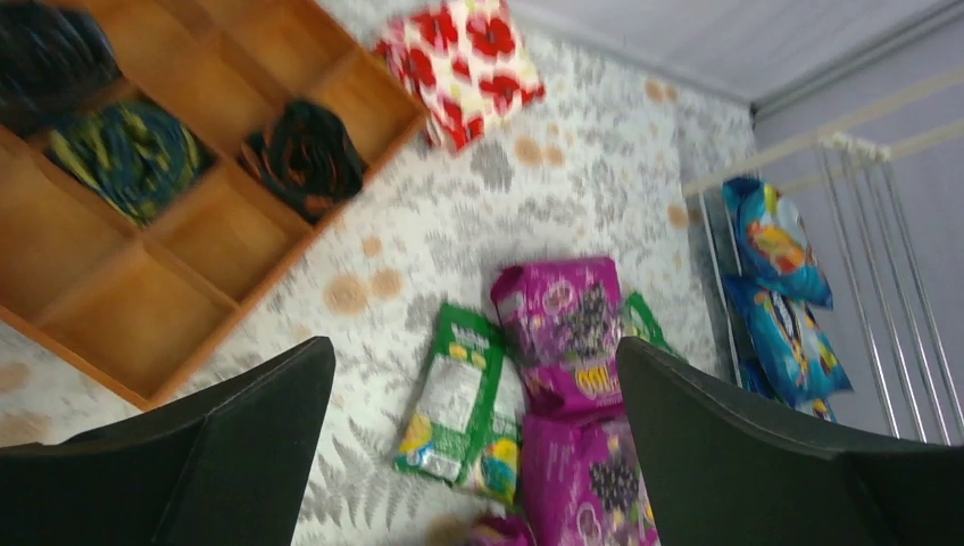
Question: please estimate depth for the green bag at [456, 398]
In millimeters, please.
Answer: 445

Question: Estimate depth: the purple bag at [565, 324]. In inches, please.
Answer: 19.5

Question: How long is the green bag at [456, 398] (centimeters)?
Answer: 15.3

